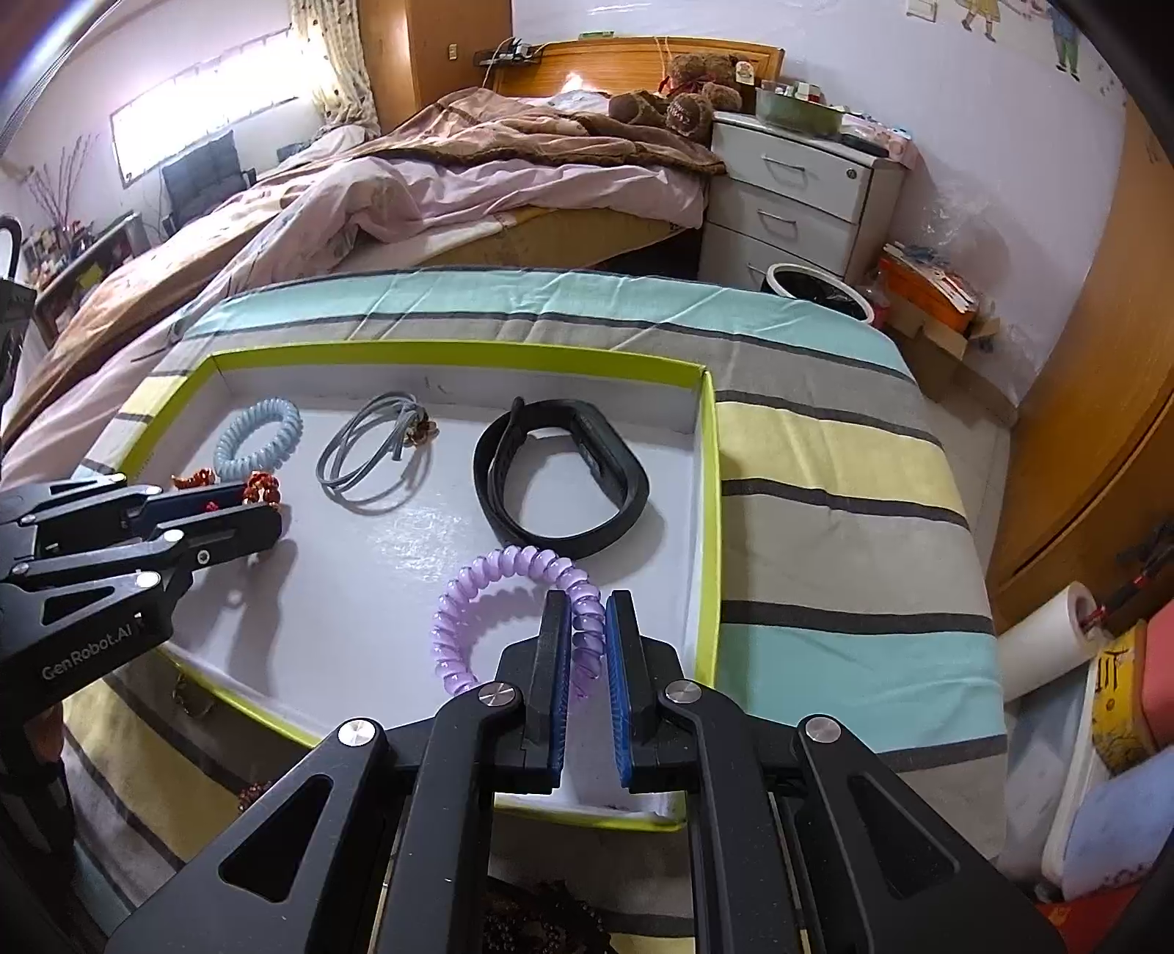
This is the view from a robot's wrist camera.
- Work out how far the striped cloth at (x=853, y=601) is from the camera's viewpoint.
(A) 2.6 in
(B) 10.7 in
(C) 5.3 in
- C
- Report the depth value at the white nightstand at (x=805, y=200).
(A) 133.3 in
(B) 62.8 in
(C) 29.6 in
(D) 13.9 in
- C
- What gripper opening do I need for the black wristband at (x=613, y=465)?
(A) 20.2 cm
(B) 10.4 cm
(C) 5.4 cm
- C
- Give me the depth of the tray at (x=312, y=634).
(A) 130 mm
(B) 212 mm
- A
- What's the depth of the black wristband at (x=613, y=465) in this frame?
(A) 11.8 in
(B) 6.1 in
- B
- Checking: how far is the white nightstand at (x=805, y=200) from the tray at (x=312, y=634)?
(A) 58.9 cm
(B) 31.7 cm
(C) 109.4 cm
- C
